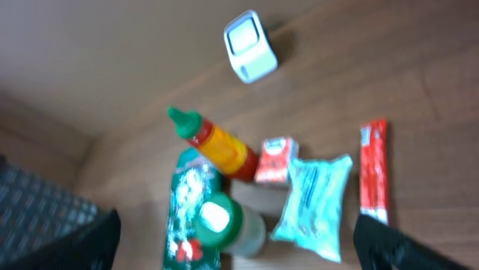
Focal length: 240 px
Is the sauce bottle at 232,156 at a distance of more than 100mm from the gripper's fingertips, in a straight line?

yes

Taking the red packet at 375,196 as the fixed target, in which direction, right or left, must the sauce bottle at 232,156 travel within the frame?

right

